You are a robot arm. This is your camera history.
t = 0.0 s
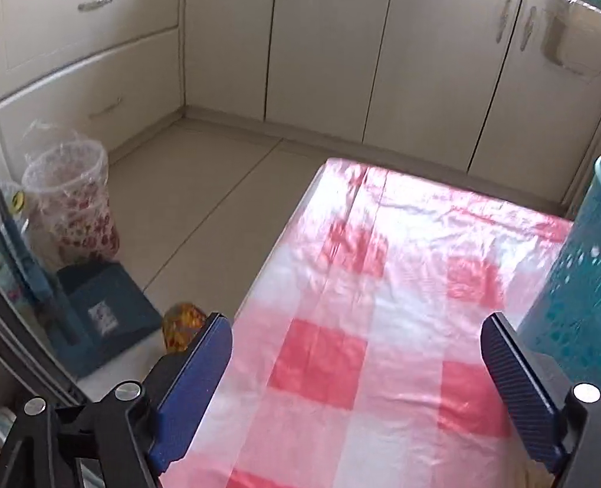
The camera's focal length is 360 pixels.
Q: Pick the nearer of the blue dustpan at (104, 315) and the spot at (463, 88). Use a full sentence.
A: Weighing the blue dustpan at (104, 315) against the spot at (463, 88) for camera distance, the nearer is the blue dustpan at (104, 315).
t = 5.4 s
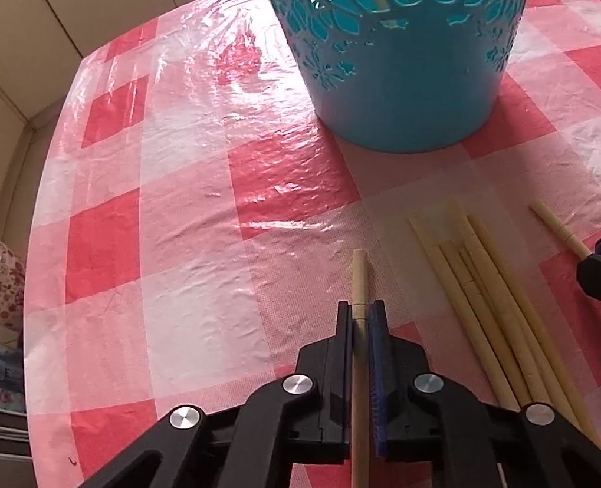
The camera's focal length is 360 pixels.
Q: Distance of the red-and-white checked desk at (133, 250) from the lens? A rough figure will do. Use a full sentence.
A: Measured from the camera, the red-and-white checked desk at (133, 250) is 169 mm away.
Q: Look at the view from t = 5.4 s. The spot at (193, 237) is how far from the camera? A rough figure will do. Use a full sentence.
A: In camera coordinates, the spot at (193, 237) has a depth of 164 mm.
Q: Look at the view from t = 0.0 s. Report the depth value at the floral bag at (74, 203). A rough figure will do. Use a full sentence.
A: The distance from the camera to the floral bag at (74, 203) is 664 mm.
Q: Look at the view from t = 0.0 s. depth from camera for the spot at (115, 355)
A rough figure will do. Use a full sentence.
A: Along the camera's viewing axis, the spot at (115, 355) is 648 mm out.
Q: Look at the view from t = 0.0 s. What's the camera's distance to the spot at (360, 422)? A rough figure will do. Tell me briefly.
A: The depth of the spot at (360, 422) is 197 mm.
